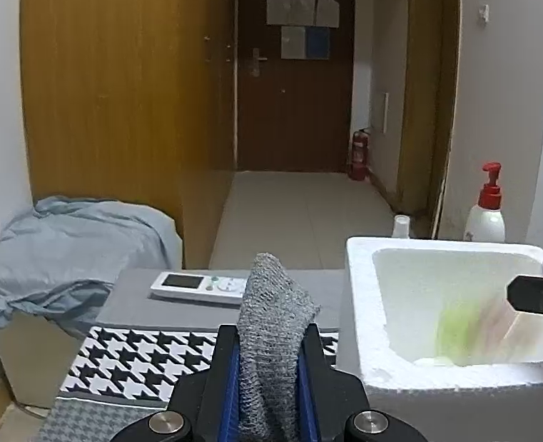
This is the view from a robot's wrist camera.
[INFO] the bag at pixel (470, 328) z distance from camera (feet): 1.1
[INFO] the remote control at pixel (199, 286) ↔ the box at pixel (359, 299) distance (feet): 1.1
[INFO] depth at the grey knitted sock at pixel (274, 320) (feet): 0.4
